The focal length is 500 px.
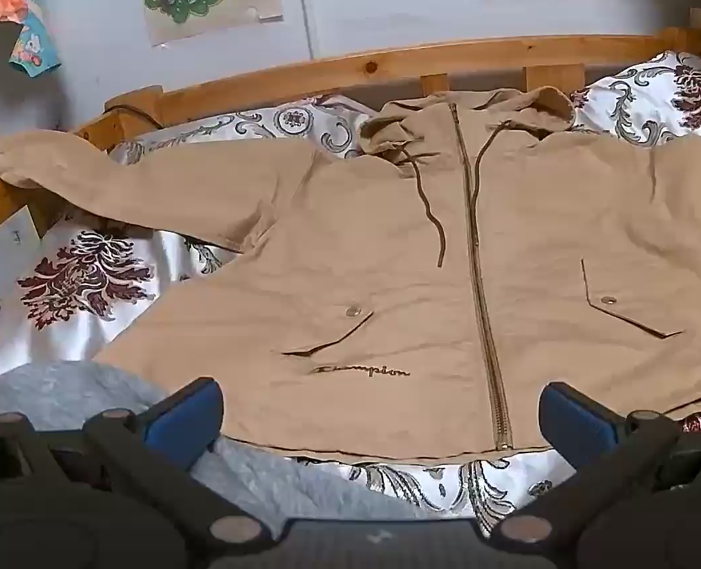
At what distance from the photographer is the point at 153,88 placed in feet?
2.71

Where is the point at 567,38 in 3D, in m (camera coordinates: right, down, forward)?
(0.391, -0.448, 0.760)

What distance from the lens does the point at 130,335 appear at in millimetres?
379

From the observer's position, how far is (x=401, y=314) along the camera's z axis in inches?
18.54

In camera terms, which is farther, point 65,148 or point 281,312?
point 65,148

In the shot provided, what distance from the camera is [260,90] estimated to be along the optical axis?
0.82m

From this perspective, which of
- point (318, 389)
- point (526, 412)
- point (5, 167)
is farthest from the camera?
point (5, 167)

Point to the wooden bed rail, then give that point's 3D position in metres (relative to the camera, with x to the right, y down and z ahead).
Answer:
(310, 71), at (-0.073, -0.370, 0.809)

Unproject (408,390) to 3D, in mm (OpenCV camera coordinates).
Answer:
(43, 81, 370)

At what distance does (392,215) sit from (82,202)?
380mm

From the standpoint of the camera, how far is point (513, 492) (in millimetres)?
281

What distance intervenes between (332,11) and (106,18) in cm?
46.1

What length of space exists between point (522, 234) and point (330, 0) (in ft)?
1.89

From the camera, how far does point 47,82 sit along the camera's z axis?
85.6 centimetres

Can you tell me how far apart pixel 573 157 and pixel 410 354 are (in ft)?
1.38

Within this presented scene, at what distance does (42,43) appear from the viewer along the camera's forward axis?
69.8 centimetres

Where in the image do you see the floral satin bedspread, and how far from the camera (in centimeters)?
(84, 278), 44.1 centimeters

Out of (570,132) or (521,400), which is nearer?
(521,400)

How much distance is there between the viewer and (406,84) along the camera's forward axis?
823 millimetres
